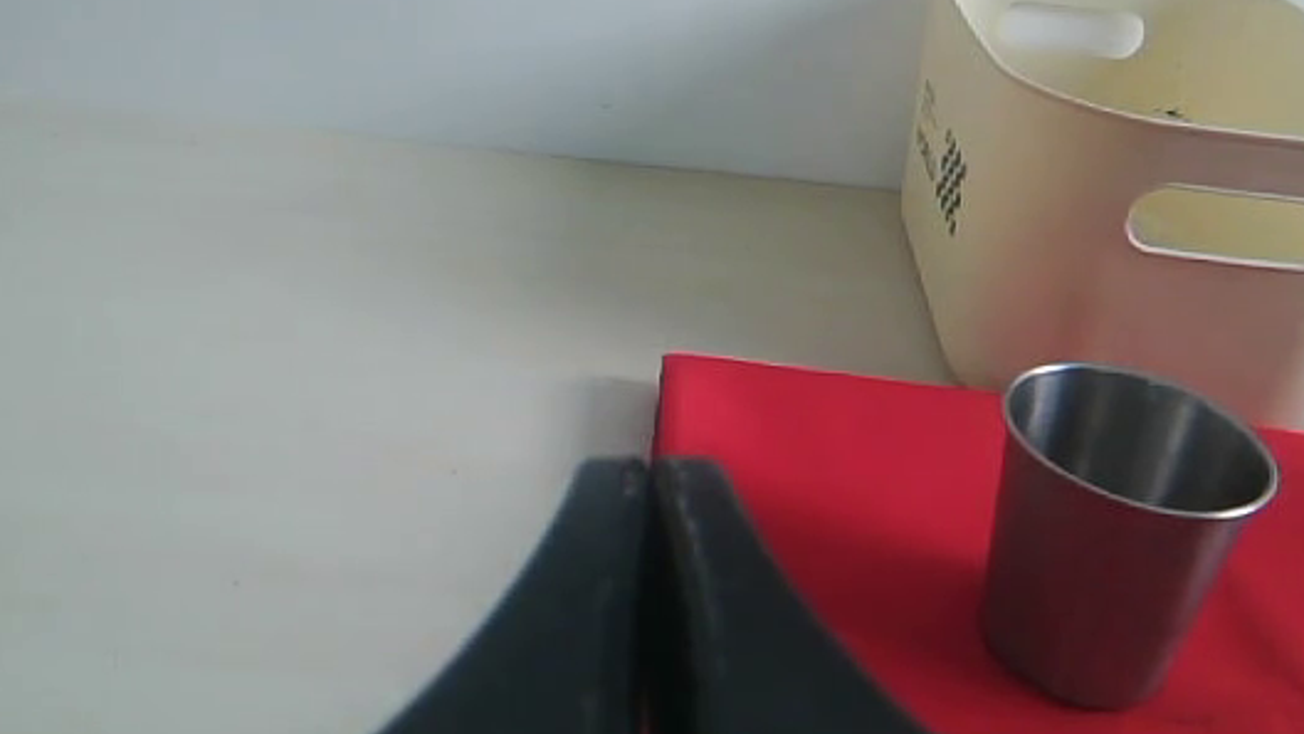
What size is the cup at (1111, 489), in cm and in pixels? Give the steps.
Real size ≈ 10.1 cm
Endpoints: (1006, 665), (1174, 386)
Size in pixels = √((1174 − 1006)² + (665 − 386)²) = 326 px
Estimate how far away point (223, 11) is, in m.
0.674
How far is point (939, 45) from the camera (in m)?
0.598
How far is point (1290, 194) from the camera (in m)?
0.441
